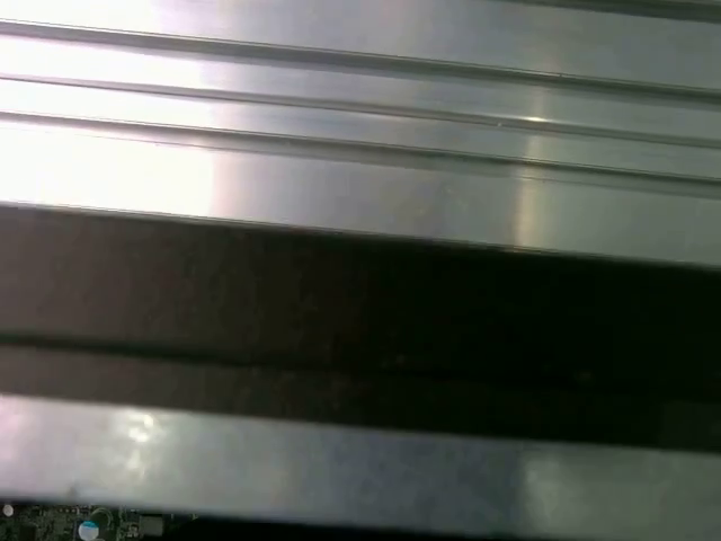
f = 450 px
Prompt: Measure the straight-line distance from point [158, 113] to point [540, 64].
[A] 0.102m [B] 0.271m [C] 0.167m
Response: C

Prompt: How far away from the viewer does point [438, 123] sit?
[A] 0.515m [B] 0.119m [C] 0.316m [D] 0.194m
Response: D

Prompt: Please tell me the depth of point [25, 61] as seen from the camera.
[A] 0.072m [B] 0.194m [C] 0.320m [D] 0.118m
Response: B

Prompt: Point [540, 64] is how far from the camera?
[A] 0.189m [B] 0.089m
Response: A

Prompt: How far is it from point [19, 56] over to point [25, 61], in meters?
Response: 0.003m

